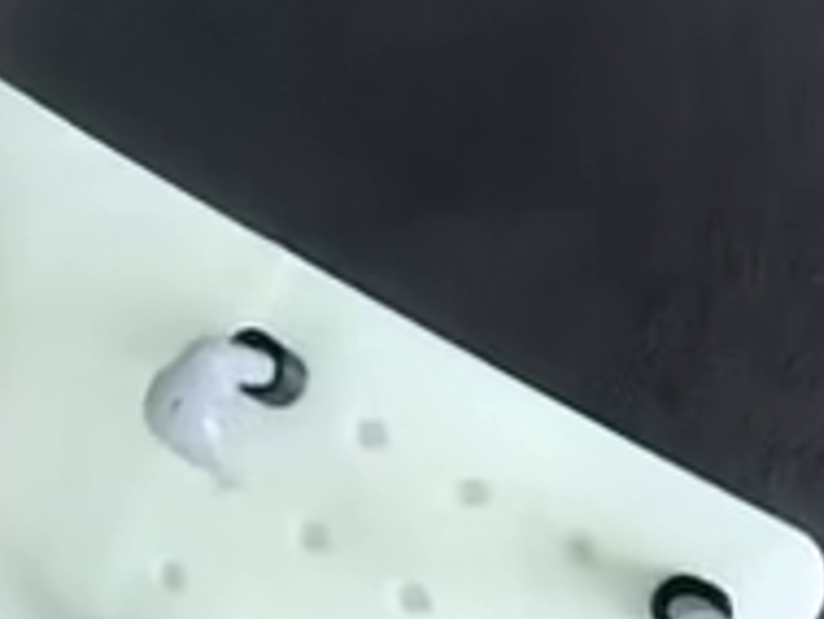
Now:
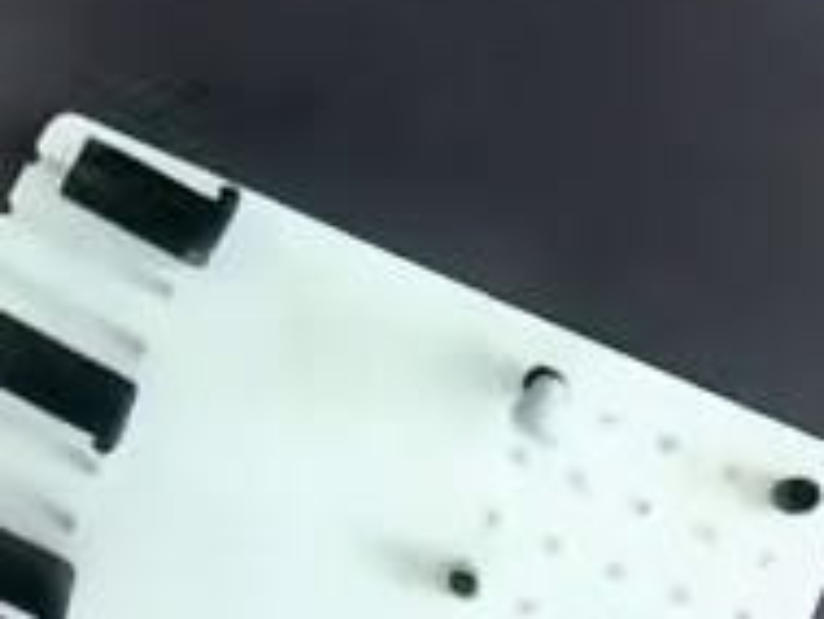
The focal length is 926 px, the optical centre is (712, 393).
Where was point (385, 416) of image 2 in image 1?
[59, 395]
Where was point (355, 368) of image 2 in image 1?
[36, 319]
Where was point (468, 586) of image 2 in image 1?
out of view
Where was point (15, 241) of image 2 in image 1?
out of view
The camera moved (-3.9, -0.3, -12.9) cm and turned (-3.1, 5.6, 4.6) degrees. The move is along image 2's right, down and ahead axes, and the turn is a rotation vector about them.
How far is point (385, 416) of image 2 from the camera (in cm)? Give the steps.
Match in image 1: (59, 395)
Lens distortion: too large to triangulate
Depth ≈ 25.8 cm
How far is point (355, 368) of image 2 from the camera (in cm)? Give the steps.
Match in image 1: (36, 319)
Lens distortion: too large to triangulate
Depth ≈ 25.8 cm
